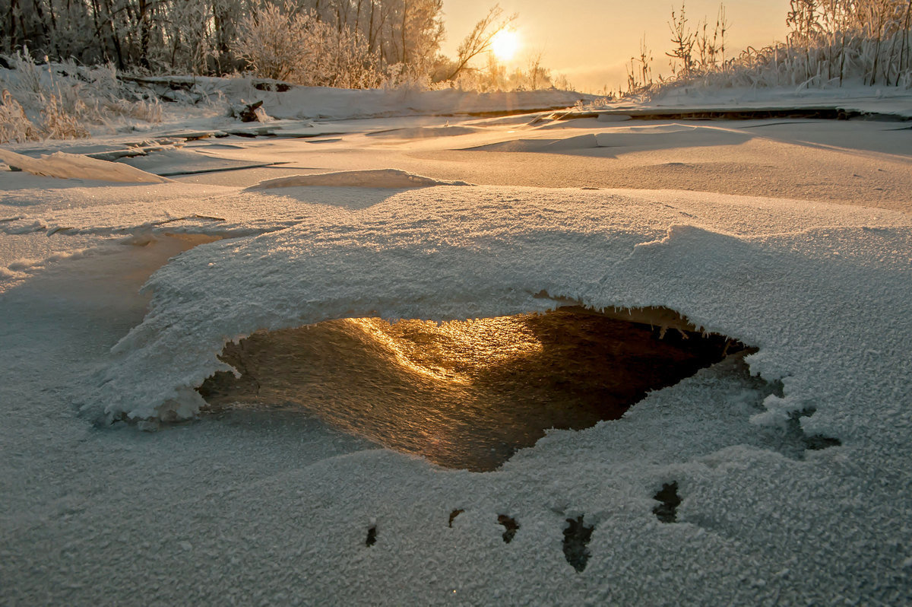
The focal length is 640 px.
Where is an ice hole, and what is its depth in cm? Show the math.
Location: (465, 377)
Edges: (202, 388), (742, 347)
Size in the image = √((742 − 202)² + (388 − 347)²) = 542 px
True size ≈ 95.0 cm
Distance = focal length × true size / size in the image = 640 × 95.0 / 542 = 112.2 cm
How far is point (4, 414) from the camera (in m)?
0.90
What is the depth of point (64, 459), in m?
0.84
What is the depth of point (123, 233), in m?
1.33
